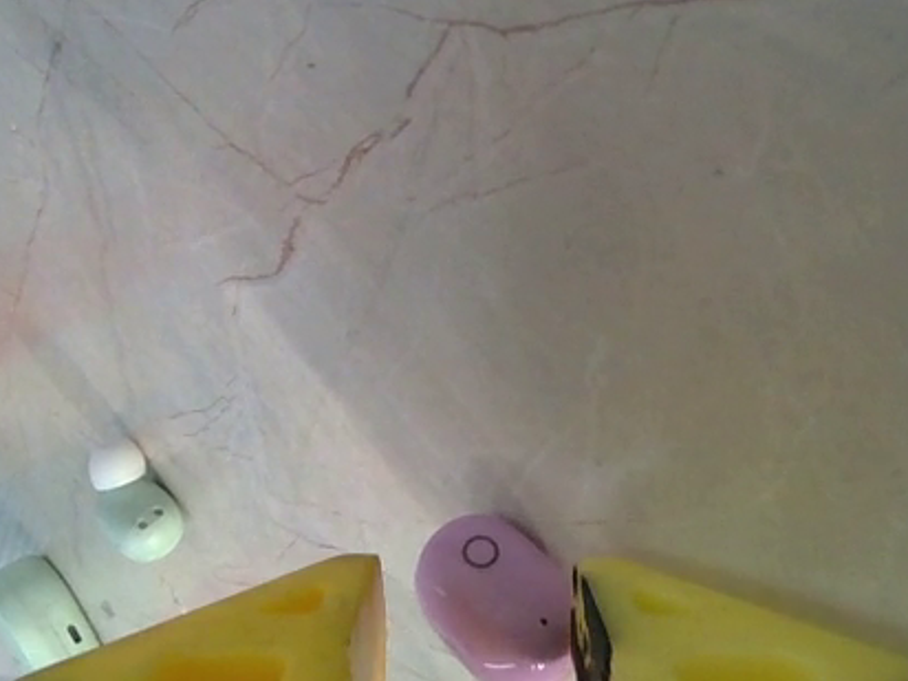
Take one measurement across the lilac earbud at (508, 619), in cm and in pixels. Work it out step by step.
Real size ≈ 1.6 cm
Opposite edges: (466, 667), (561, 562)
Size in the image = √((561 - 466)² + (667 - 562)²) = 142 px
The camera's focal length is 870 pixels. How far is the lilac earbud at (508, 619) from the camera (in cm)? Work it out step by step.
Depth = focal length × real size / size in the image = 870 × 1.6 / 142 = 9.8 cm
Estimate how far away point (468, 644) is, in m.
0.096
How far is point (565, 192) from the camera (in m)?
0.078
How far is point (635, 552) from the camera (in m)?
0.093
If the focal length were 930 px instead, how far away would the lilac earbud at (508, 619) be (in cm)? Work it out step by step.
Depth = focal length × real size / size in the image = 930 × 1.6 / 142 = 10.5 cm
